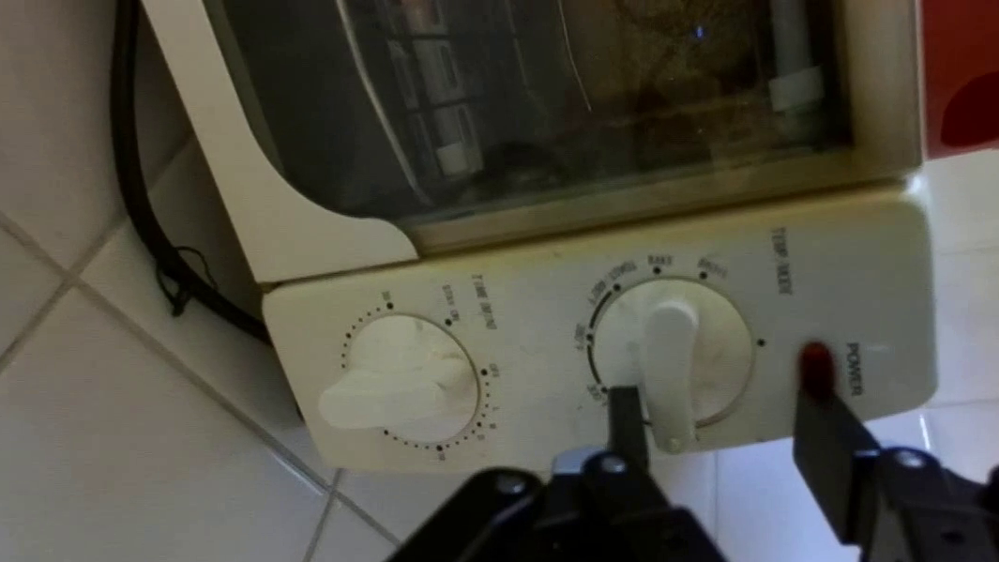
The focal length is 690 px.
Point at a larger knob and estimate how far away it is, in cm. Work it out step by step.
Position in the image: (404, 390)
Edges: (347, 367), (477, 391)
Size in the image = sqrt((477 - 347)**2 + (391 - 367)**2) = 132 px
Real size ~ 3.7 cm
Distance from the camera = focal length * real size / size in the image = 690 * 3.7 / 132 = 19.3 cm
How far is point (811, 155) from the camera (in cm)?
15.8
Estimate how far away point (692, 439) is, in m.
0.17
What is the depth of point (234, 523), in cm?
20.6
